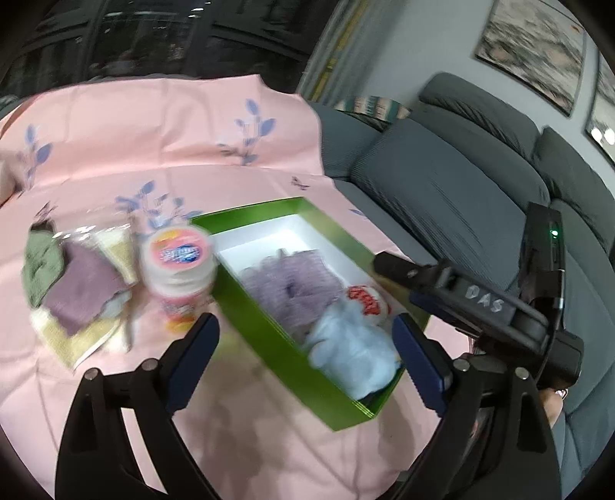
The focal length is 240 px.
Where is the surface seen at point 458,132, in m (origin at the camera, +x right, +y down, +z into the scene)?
(0.583, -0.465, 0.691)

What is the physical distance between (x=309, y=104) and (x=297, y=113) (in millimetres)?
131

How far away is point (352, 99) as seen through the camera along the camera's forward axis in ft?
2.99

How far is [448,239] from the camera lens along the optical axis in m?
0.61

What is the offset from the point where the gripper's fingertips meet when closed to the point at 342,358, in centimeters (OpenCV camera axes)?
(2.7, 5.0, 4.2)

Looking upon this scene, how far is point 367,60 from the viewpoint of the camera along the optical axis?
1018mm

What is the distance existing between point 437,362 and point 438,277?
0.175 feet

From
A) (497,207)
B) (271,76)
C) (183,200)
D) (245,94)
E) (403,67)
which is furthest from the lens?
(271,76)

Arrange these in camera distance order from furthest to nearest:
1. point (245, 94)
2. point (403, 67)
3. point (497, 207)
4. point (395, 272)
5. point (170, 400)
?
point (403, 67) > point (497, 207) > point (245, 94) > point (395, 272) > point (170, 400)

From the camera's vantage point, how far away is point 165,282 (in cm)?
15.1

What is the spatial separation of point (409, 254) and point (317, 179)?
0.34 metres

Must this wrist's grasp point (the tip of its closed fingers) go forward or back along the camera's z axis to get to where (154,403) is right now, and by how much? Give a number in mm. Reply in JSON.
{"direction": "back", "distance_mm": 81}

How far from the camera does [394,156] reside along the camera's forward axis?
29.11 inches

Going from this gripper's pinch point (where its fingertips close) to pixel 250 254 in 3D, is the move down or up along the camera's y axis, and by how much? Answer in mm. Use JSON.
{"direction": "up", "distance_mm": 32}

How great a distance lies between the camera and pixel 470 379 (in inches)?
2.30

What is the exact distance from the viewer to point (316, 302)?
216 millimetres

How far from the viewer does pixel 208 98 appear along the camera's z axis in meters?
0.46

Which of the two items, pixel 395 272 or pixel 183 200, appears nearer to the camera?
pixel 395 272

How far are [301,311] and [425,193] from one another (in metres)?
0.63

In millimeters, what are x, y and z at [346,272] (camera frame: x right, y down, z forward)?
(60, 33, 372)

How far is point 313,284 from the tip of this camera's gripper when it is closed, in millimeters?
110

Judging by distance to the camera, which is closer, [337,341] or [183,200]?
[337,341]

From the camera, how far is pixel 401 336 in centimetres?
9.9

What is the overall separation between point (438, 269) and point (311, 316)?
123mm

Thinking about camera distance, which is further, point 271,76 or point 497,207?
point 271,76

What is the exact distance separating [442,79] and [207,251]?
1.18 m

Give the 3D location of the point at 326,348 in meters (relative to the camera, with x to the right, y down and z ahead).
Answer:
(0.014, 0.074, 0.170)
